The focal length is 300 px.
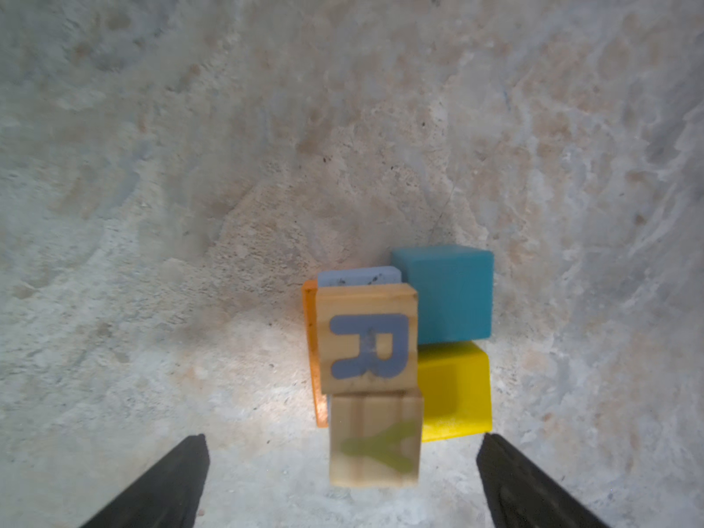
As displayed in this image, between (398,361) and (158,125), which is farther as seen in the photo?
(158,125)

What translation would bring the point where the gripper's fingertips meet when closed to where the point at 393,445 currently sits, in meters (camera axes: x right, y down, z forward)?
(0.017, -0.002, 0.000)

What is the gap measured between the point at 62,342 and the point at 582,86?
240 mm

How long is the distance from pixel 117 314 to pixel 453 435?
5.73 inches

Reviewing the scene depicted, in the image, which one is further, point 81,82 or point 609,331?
point 609,331

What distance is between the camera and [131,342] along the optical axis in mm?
126

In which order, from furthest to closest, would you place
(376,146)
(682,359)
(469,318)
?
(682,359)
(376,146)
(469,318)

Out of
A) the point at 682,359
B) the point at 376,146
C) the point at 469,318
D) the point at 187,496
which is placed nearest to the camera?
the point at 187,496

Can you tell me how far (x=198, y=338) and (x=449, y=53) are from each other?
151 mm

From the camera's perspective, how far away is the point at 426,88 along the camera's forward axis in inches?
4.80

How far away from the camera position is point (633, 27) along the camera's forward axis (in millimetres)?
125

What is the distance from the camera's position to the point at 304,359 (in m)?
0.132

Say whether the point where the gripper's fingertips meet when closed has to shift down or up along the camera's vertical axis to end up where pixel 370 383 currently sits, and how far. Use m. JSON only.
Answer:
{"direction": "up", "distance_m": 0.022}

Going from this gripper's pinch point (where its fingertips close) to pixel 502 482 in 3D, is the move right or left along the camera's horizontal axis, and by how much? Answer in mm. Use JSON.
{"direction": "right", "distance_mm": 45}

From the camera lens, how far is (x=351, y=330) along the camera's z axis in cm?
8.6

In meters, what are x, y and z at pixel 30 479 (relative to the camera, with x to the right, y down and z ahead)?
(-0.153, 0.096, 0.130)

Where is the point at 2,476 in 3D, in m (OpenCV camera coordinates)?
(-0.166, 0.094, 0.129)

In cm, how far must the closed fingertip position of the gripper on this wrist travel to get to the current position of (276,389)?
5.3

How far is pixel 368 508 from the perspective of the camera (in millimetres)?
145

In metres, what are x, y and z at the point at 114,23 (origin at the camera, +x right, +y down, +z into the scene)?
(-0.087, -0.082, 0.111)

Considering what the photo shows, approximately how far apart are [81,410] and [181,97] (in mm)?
136

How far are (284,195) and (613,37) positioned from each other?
14.3cm

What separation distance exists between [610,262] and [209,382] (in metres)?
0.188

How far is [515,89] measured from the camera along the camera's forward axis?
124 millimetres

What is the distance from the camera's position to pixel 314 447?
13.8 centimetres

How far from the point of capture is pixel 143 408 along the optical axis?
130 millimetres
